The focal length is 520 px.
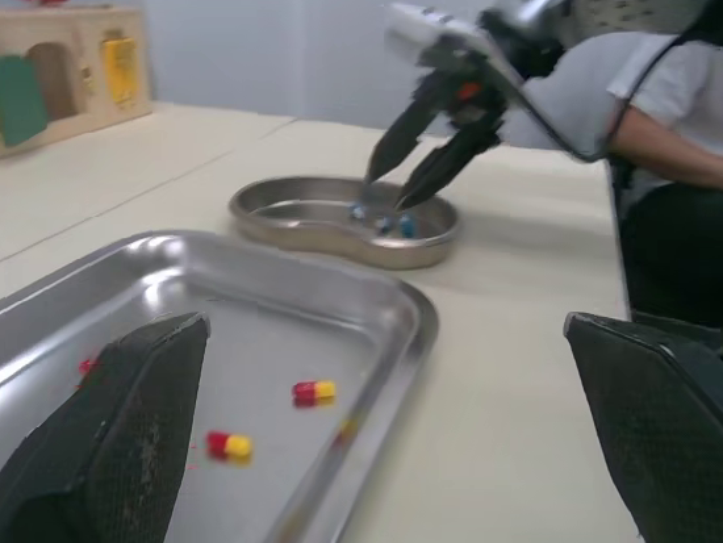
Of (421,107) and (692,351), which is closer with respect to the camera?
(692,351)

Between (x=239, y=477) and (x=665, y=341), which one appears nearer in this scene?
(x=665, y=341)

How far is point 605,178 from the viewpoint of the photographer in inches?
20.70

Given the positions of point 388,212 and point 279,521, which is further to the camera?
point 388,212

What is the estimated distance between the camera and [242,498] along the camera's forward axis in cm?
18.7

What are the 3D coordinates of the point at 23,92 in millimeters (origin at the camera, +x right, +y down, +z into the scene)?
(-343, -181, 513)

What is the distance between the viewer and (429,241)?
0.342 meters

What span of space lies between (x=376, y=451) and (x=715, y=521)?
0.439ft

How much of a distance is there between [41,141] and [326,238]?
410mm

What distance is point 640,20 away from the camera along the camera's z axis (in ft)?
1.075

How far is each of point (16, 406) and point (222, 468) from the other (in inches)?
4.06

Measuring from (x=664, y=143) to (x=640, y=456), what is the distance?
96.4 cm

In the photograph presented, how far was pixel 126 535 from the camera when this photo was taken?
0.063 m

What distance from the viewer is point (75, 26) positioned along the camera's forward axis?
0.573 meters

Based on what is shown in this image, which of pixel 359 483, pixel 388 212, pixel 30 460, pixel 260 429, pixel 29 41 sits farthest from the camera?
pixel 29 41

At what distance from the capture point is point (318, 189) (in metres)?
0.438

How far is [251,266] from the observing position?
31.5 cm

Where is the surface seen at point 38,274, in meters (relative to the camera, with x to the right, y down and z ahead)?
(-0.205, 0.002, 0.321)

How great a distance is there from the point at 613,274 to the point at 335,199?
0.216 metres

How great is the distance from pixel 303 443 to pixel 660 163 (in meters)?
0.904

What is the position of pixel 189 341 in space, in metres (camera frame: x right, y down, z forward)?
(-0.030, 0.012, 0.090)

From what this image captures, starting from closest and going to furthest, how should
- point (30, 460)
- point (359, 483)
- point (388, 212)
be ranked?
point (30, 460) < point (359, 483) < point (388, 212)

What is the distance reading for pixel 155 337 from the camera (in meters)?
0.079
